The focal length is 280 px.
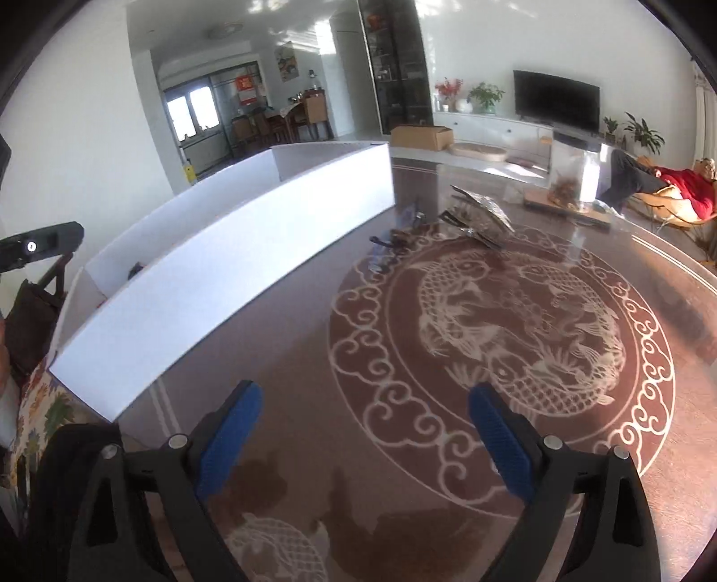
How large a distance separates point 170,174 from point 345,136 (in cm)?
260.5

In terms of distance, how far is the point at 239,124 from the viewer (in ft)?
12.338

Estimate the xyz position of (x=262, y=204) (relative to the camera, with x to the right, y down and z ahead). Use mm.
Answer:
(-97, -100, 240)

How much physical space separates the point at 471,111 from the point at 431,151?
68.1 centimetres

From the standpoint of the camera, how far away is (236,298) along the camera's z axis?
263 millimetres

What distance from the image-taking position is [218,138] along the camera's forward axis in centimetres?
394.4

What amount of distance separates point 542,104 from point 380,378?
2937mm

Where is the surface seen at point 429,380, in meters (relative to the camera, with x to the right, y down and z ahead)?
(0.046, 0.050, 0.183)

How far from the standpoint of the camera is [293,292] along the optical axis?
27.7 centimetres

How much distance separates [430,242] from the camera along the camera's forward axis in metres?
0.305

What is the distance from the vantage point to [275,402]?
0.620 feet

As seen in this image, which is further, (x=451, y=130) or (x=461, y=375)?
(x=451, y=130)

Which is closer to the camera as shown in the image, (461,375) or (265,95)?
(461,375)

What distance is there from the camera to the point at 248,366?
216mm

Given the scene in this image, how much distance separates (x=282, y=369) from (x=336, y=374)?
0.151ft

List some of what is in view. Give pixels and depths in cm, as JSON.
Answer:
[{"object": "glossy table", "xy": [560, 269], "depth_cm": 23.8}, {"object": "white box wall", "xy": [215, 286], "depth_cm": 24.0}]

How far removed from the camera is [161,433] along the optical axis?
0.571 feet

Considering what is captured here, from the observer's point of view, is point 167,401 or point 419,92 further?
point 419,92
